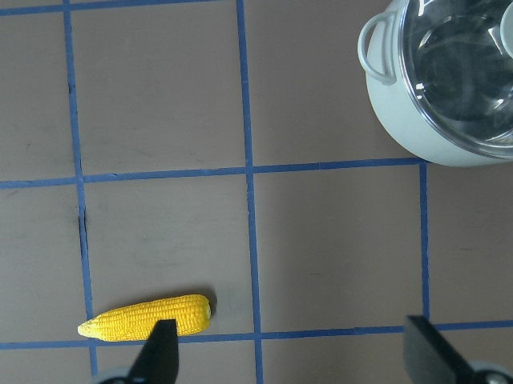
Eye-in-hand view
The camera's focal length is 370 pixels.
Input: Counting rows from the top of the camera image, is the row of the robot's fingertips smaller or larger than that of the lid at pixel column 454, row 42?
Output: Larger
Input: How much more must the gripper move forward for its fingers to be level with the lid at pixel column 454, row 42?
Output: Approx. 0.321 m
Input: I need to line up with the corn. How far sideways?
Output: 0.181 m to the left
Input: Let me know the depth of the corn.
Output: Approx. 0.488 m
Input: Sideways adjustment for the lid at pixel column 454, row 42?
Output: 0.231 m to the right
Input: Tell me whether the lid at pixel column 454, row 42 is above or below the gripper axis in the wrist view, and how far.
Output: 0.213 m up
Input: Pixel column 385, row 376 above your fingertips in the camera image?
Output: No
